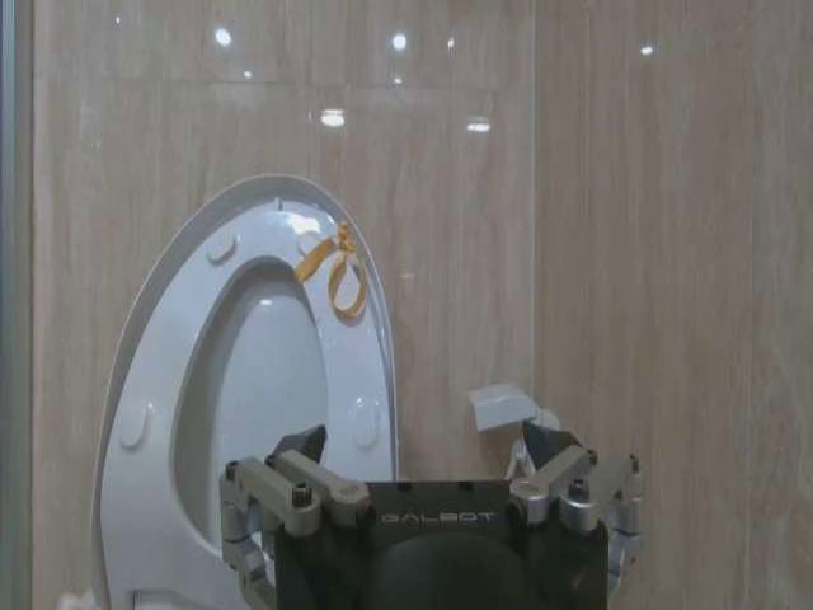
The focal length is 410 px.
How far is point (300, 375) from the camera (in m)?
0.602
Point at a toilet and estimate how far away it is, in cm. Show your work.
Location: (238, 356)
Edge pixels: (108, 393), (394, 393)
Size in pixels = 394 − 108 = 286 px
Physical size ≈ 38.3 cm
Depth = focal length × physical size / size in pixels = 410 × 38.3 / 286 = 54.9 cm
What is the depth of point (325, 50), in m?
0.876
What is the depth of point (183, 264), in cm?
59.4
